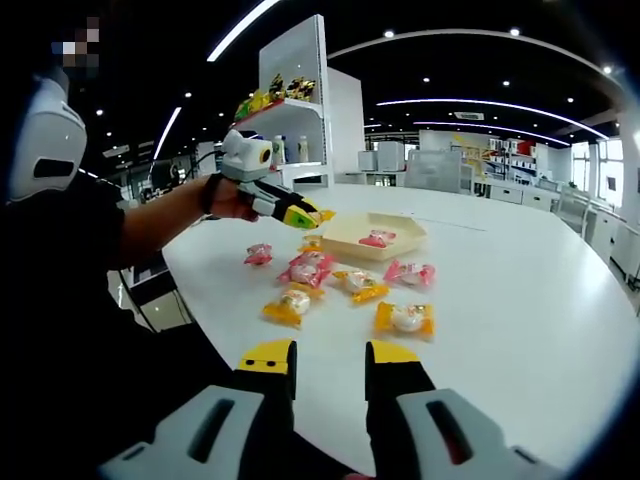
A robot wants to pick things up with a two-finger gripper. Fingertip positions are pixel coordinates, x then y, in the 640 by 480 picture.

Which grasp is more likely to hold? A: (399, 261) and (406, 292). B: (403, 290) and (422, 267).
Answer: B

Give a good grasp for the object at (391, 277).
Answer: [[380, 274], [436, 285]]

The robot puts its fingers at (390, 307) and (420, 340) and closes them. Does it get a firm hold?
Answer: No

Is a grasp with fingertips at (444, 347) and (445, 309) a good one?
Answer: No

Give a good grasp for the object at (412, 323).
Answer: [[365, 316], [444, 325]]

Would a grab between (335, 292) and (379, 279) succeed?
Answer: Yes

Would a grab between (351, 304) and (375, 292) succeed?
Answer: No

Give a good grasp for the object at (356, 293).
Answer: [[334, 297], [384, 279]]

